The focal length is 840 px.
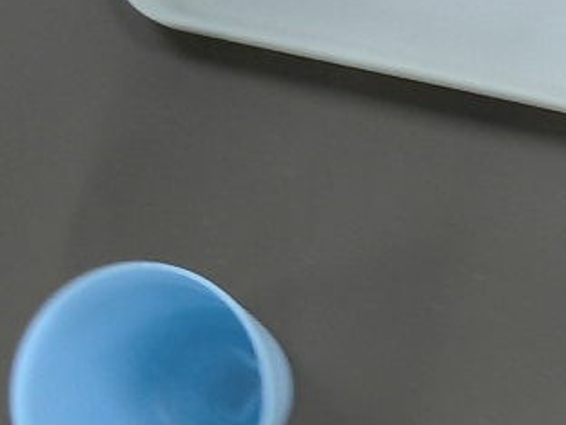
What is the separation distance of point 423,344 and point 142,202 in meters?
0.124

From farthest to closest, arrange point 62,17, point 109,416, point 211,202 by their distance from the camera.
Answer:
point 62,17 → point 211,202 → point 109,416

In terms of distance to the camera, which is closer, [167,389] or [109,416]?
[109,416]

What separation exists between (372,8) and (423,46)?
0.026 meters

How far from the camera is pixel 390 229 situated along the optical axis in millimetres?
317

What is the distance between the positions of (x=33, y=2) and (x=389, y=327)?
200 mm

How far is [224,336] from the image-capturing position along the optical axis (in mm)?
311

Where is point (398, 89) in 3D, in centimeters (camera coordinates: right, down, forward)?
(4.5, -4.7, 32.6)

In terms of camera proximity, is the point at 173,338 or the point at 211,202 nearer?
the point at 173,338

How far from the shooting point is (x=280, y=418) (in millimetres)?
286

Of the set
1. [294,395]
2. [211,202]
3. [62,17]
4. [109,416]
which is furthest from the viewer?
[62,17]

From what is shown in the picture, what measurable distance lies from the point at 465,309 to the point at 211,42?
0.481ft

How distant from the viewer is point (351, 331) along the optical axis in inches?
12.34

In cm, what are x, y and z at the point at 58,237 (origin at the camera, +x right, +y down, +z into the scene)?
(-8.9, 1.0, 34.5)

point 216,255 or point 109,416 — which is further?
point 216,255

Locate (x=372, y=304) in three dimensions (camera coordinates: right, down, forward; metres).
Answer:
(0.034, 0.035, 0.314)

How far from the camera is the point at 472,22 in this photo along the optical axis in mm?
324

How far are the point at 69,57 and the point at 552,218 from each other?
0.204 meters

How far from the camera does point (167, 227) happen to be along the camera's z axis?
0.336m

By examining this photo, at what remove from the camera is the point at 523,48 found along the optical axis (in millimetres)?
318

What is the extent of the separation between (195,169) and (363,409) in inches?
4.52

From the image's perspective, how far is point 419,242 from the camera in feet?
1.031

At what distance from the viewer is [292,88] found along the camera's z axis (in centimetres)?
33.5
